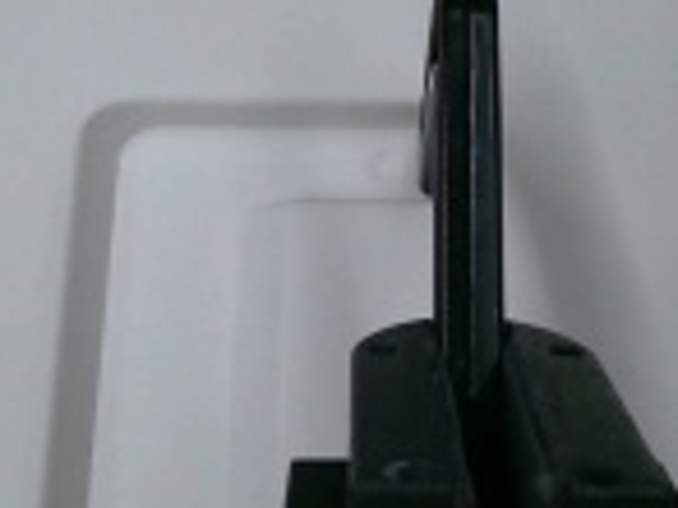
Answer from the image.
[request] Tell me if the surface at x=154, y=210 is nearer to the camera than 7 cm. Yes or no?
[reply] No.
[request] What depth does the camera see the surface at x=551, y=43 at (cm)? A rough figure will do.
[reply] 16 cm.
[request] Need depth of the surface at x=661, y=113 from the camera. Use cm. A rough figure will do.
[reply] 15 cm.
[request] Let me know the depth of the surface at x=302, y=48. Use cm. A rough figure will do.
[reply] 16 cm.
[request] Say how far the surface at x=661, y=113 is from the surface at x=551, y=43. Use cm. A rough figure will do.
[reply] 2 cm.
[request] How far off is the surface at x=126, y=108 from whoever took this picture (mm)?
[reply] 153 mm.
